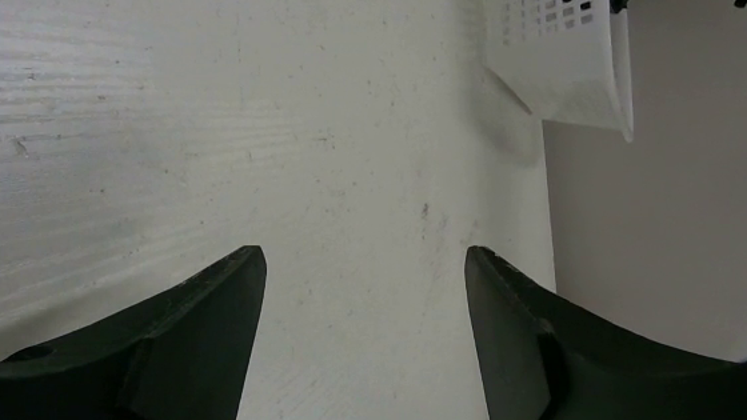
the white lattice basket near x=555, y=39 horizontal offset from tool tip ... right 141 millimetres
the white lattice basket depth along approach from the jaw tips ... 267 millimetres
